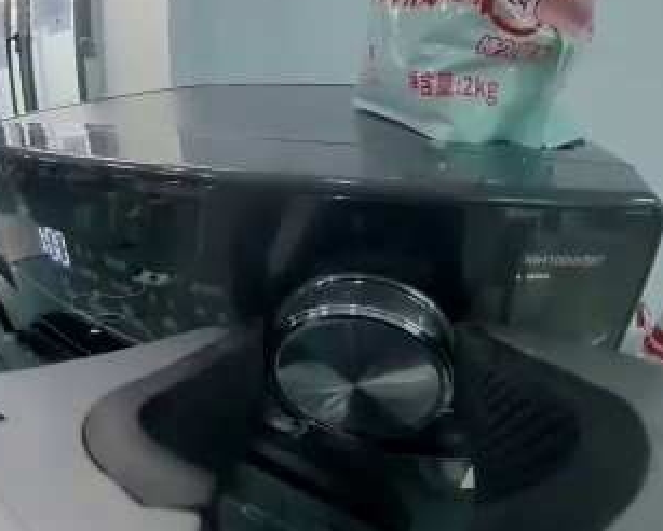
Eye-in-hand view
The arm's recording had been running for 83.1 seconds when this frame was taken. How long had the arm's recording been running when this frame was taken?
It had been running for 83.1 seconds.

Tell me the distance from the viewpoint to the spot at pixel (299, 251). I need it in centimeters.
11.4

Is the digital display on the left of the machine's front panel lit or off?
The digital display is lit.

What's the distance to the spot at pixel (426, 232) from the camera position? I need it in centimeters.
10.6

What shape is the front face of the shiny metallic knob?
The front face of the knob is round.

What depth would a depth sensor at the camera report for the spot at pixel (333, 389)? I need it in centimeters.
11.7

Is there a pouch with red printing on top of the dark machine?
Yes, there is.

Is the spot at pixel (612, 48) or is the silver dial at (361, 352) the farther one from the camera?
spot at pixel (612, 48)

